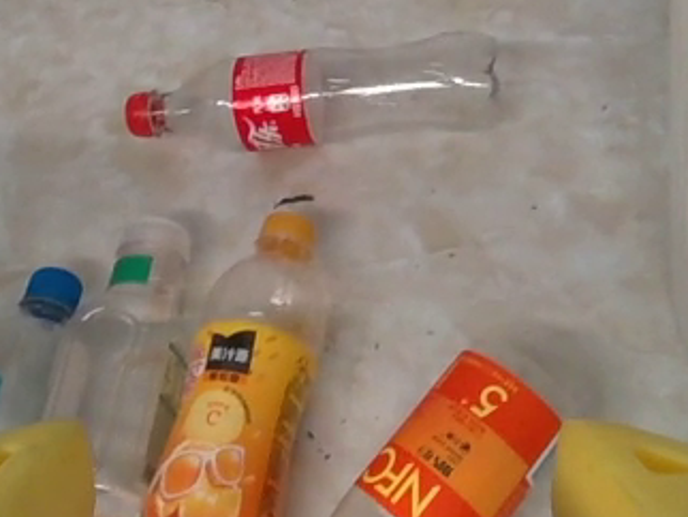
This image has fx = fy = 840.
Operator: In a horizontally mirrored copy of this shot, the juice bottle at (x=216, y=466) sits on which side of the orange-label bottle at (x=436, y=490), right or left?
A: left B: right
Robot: B
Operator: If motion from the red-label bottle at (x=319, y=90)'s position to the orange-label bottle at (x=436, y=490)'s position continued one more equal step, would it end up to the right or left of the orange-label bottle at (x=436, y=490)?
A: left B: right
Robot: B
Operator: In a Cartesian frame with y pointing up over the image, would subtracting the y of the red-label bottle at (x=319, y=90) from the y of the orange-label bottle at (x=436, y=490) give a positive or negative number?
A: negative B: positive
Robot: A
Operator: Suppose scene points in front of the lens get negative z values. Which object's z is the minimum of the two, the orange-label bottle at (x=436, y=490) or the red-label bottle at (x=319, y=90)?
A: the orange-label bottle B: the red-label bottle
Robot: B
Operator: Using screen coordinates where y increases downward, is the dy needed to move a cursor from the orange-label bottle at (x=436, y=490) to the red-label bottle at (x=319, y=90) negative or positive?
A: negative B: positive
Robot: A
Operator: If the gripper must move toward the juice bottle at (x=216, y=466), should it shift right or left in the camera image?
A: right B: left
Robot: B
